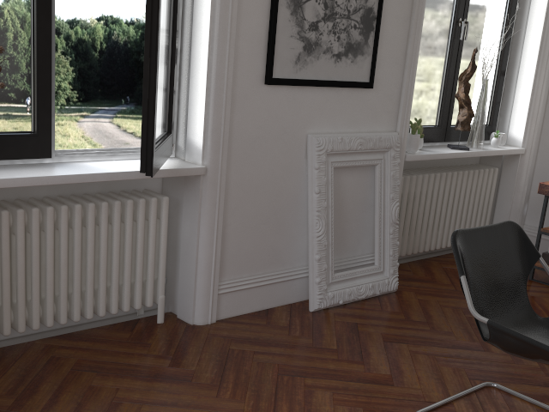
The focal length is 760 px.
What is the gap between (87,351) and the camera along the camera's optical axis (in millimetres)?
3775

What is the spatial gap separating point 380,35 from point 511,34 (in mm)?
1935

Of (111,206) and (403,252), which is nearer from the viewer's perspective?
(111,206)

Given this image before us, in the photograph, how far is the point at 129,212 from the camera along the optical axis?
3.94 metres

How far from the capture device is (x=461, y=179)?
6.00 m

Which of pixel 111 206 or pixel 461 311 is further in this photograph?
pixel 461 311

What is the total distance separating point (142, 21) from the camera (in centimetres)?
746

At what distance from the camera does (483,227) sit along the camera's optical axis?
3.38 meters

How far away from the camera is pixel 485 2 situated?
5.92 meters

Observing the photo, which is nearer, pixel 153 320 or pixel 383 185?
pixel 153 320

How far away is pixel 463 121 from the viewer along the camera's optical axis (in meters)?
5.68

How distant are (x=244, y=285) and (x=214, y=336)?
1.41ft

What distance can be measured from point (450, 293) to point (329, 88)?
170 cm

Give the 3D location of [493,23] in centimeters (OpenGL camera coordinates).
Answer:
(171, 142, -606)

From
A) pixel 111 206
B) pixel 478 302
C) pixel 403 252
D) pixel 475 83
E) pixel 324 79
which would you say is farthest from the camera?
pixel 475 83

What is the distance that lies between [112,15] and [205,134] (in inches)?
145

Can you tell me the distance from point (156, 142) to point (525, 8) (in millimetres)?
3778

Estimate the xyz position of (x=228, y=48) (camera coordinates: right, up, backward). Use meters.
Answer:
(-0.23, 0.80, -3.96)

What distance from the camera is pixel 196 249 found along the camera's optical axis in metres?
4.16

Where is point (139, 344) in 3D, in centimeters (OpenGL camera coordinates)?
(-70, -72, -391)

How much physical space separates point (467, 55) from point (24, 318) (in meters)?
3.90

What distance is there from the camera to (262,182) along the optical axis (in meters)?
4.36

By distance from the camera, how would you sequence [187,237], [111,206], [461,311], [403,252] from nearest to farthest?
[111,206], [187,237], [461,311], [403,252]
